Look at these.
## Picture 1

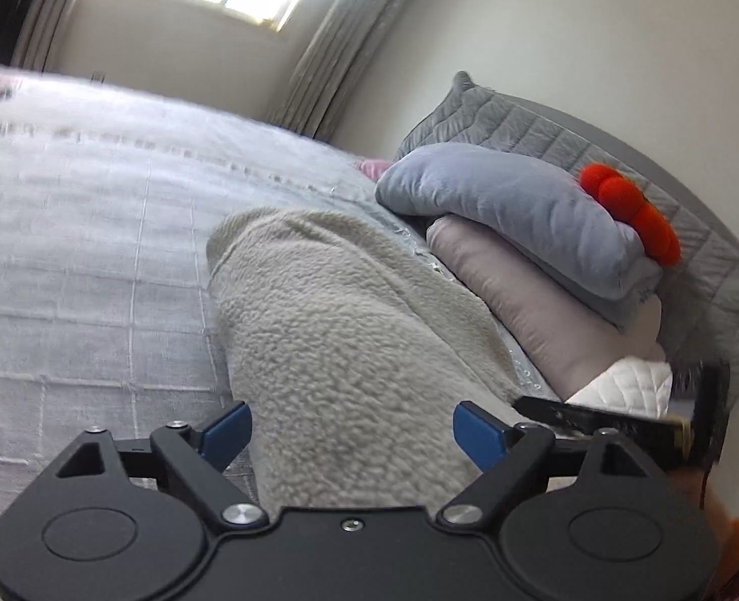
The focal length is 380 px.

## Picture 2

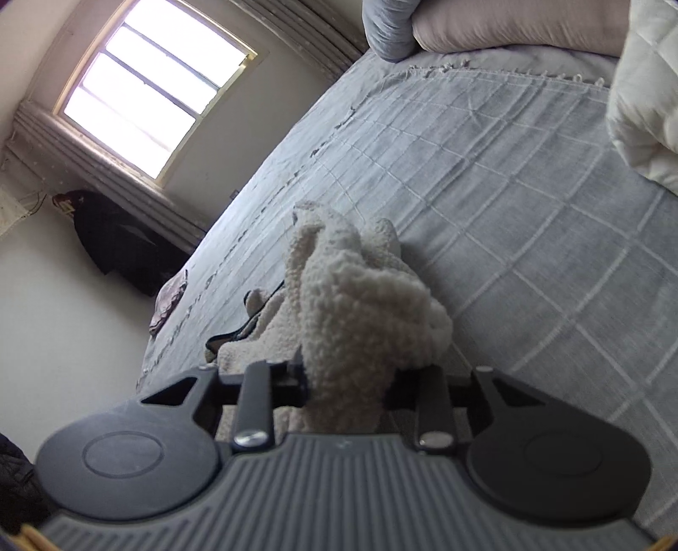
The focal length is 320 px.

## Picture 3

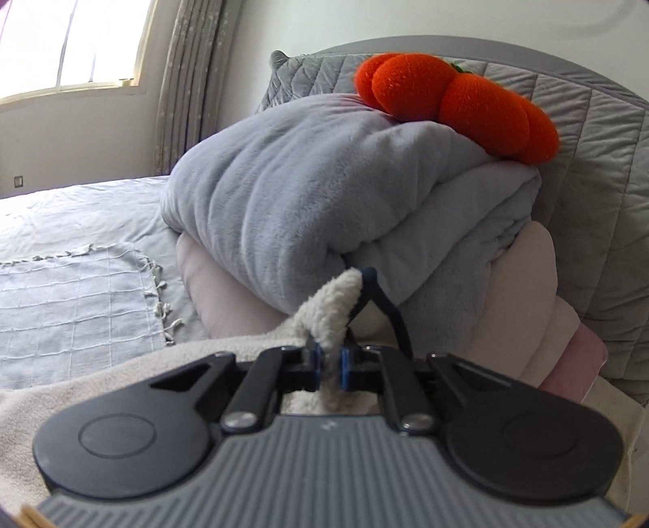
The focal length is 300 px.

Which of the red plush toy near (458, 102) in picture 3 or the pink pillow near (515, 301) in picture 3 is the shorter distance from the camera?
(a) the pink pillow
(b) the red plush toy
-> a
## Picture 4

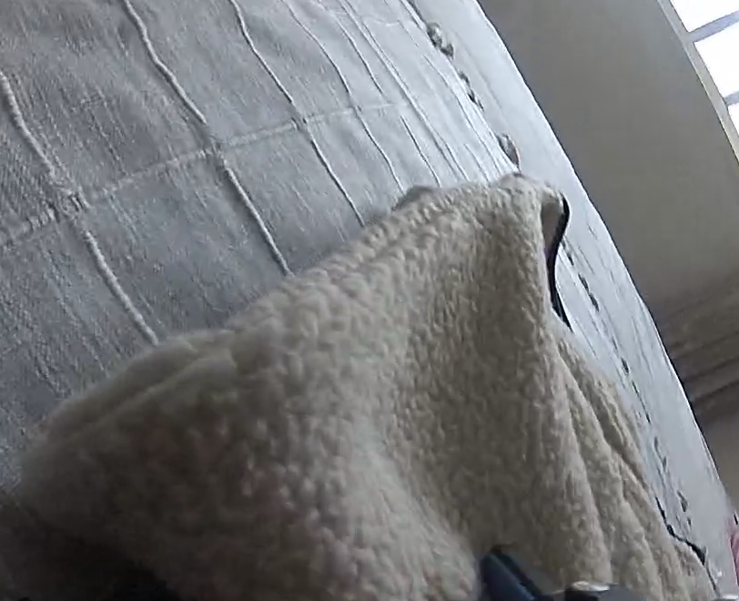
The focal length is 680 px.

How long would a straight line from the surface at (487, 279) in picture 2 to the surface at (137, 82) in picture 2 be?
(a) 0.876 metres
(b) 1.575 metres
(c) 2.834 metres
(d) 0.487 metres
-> c
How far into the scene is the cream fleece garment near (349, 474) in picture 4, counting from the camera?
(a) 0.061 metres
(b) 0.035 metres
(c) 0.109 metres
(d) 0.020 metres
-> c
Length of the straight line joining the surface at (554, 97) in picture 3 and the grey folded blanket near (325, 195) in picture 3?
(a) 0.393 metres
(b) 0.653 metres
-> b
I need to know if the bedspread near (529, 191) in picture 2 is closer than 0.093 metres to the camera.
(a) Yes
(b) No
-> b
